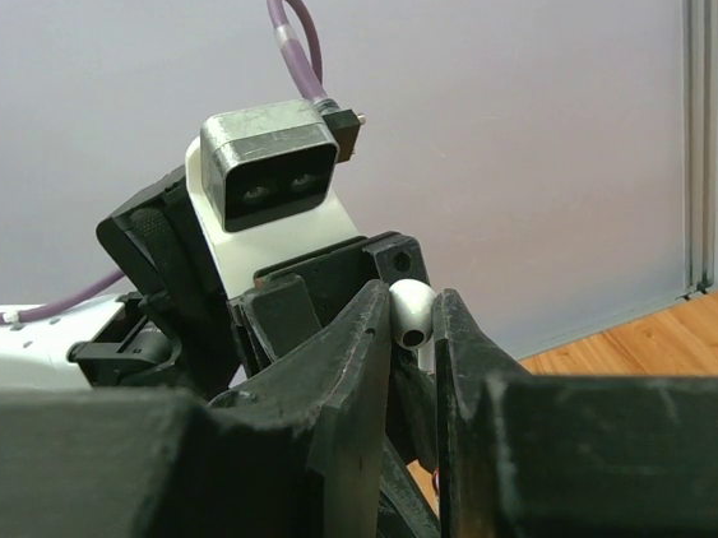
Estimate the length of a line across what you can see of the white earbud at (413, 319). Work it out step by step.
Physical size ≈ 1.8 cm
Edge pixels: (413, 279), (413, 349)
Size in the image = 349 - 279 = 70 px
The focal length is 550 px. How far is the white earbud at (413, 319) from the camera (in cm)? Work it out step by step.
Depth = focal length × physical size / size in the image = 550 × 1.8 / 70 = 14.1 cm
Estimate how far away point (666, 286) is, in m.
0.897
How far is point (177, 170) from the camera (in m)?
0.262
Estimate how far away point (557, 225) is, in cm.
79.8
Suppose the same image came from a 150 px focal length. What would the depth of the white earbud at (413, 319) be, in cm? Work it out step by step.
Depth = focal length × physical size / size in the image = 150 × 1.8 / 70 = 3.9 cm
